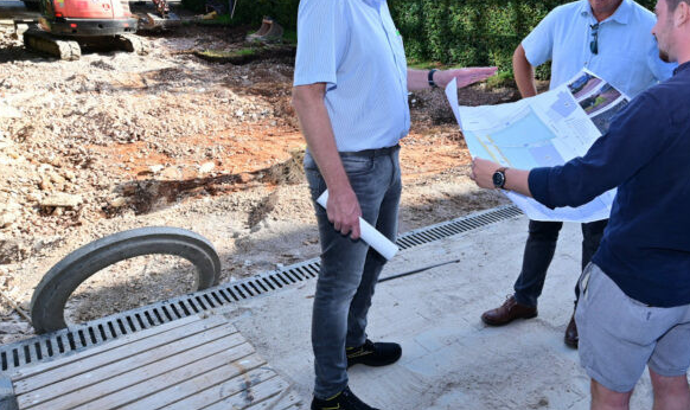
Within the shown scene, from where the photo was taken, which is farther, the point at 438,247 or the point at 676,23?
the point at 438,247

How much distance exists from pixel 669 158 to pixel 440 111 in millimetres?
8359

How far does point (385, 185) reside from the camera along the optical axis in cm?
232

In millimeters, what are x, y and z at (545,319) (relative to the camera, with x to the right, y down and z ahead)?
(1199, 676, 3253)

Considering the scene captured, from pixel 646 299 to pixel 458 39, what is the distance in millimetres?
11116

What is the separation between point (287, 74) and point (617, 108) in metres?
11.7

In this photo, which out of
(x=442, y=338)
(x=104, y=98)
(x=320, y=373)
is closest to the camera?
(x=320, y=373)

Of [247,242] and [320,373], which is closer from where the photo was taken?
[320,373]

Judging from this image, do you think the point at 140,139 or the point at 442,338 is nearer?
the point at 442,338

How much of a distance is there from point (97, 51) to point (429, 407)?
16.1m

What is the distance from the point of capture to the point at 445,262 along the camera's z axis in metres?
4.00

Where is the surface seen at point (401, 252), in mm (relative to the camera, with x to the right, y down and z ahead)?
(435, 350, 4177)

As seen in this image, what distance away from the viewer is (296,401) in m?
2.53

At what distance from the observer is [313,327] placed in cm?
241

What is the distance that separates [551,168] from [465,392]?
1522mm

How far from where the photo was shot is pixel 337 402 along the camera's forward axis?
2.53m

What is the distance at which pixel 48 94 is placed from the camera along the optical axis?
1021 cm

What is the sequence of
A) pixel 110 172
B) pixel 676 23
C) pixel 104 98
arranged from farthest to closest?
1. pixel 104 98
2. pixel 110 172
3. pixel 676 23

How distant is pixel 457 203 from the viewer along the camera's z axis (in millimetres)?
5283

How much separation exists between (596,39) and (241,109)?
794 cm

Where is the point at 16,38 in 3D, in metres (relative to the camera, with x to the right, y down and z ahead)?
(-9.69, -5.04, 17.59)

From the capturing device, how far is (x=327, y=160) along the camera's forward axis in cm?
205

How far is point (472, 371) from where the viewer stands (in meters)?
2.87
